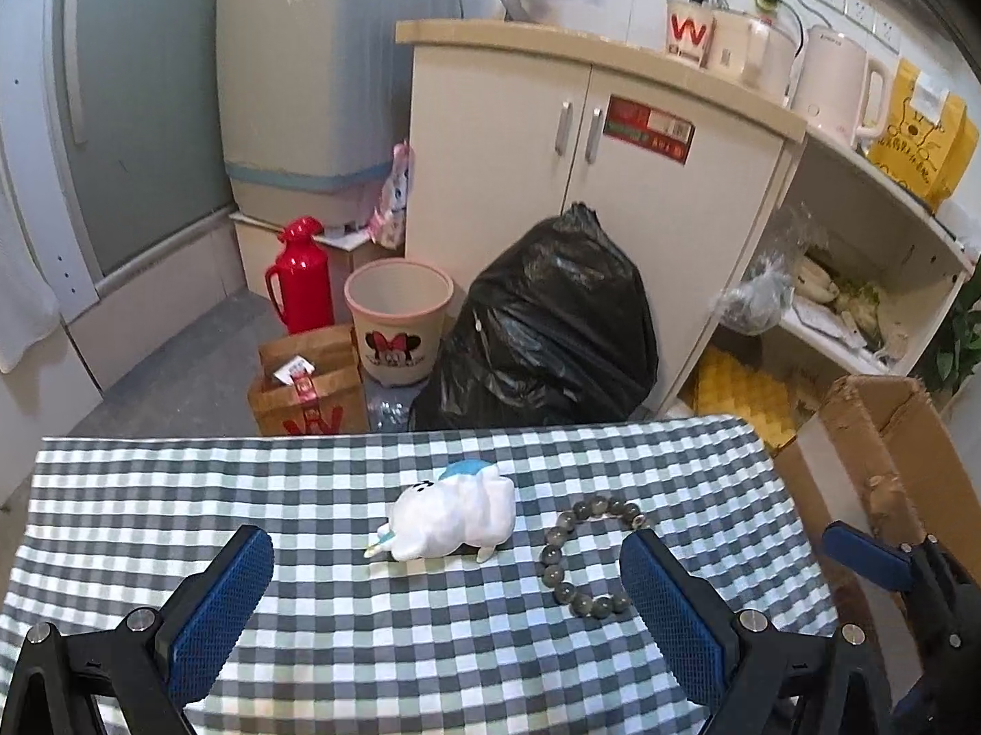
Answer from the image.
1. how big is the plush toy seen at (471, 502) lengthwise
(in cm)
6.1 cm
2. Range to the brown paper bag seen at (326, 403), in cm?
68.2 cm
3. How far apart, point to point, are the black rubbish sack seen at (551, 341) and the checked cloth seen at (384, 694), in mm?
631 mm
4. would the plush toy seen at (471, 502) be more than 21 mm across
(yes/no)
yes
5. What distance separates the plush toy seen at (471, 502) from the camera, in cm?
19.8 cm
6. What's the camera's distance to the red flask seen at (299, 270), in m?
0.824 m
